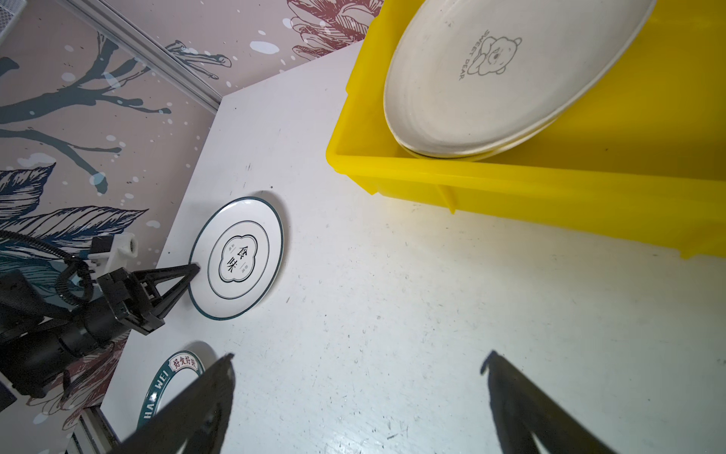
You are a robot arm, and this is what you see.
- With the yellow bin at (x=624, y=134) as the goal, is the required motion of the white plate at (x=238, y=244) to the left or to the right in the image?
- right
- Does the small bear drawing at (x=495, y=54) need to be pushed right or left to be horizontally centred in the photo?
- left
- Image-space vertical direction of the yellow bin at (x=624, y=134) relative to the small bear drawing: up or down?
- down
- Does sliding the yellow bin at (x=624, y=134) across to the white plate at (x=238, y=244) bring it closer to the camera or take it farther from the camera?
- farther
